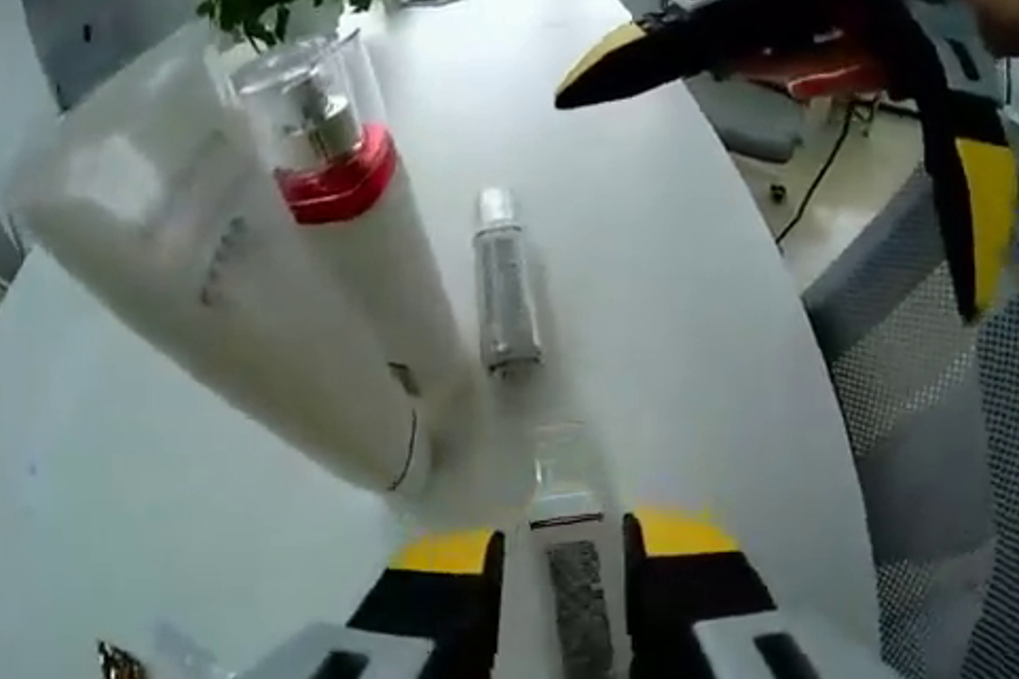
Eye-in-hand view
Toward the bottle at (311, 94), the small vial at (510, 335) must move in the image in this vertical direction: up.
In the photo, the small vial appears, relative to the bottle, more to the right.
Pushing the small vial to the bottle moves it, in depth from the camera, closer
